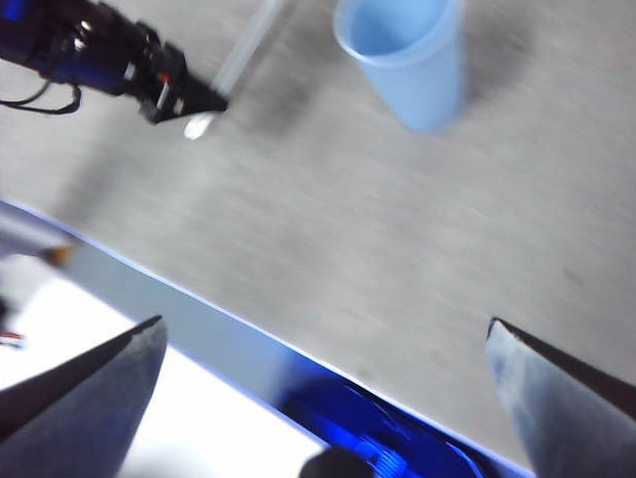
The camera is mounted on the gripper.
The scene depth at the spot at pixel (296,25) is 19.8 in.
The spot at pixel (402,103) and the spot at pixel (296,25) sit about 8.4 in from each other.
The photo places the spot at pixel (482,225) at a depth of 13.7 in.
